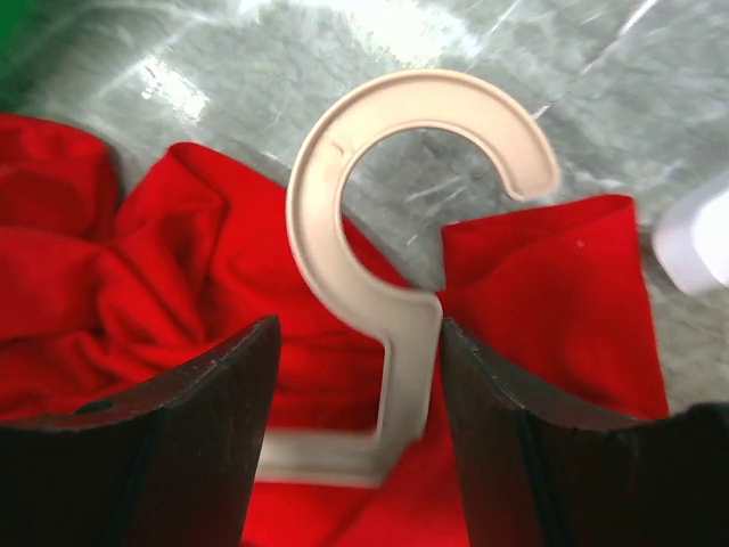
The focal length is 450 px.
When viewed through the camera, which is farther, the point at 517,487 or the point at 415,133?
the point at 415,133

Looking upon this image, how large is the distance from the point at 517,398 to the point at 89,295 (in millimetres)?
162

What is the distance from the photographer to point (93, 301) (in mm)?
172

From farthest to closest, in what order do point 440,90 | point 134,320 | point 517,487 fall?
point 134,320, point 440,90, point 517,487

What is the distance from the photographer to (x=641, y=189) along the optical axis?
7.13 inches

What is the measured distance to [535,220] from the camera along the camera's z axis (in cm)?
18.6

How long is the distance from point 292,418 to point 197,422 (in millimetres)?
96

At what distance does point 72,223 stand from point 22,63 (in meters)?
0.08

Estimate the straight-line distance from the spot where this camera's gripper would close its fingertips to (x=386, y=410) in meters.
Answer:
0.03

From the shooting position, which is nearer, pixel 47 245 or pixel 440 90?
pixel 440 90

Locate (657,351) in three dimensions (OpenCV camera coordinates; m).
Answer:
(0.129, 0.036, 0.201)

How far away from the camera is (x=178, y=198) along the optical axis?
0.18m

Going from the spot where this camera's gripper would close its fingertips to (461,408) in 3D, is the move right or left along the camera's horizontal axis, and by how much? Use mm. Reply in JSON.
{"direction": "right", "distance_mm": 27}

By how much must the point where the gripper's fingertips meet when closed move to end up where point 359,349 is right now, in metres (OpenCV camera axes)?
(0.000, 0.014, 0.035)

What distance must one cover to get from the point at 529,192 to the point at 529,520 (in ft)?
0.31

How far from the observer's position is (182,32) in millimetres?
181

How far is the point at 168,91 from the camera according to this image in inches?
7.44

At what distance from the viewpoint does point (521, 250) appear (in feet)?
0.61

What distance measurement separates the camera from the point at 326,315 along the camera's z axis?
0.607 feet

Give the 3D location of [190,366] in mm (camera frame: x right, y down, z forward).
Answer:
(-40, 21, 98)

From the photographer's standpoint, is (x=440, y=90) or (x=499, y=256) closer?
(x=440, y=90)

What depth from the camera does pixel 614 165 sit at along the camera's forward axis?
0.589 feet

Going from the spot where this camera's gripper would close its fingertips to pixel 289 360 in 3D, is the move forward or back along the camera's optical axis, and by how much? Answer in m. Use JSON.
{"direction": "forward", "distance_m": 0.029}

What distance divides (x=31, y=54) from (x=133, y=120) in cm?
5.0

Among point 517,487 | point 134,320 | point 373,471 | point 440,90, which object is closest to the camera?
point 517,487

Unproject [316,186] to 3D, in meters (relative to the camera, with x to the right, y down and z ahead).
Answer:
(-0.017, -0.025, 0.132)

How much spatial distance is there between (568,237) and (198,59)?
16.9 cm
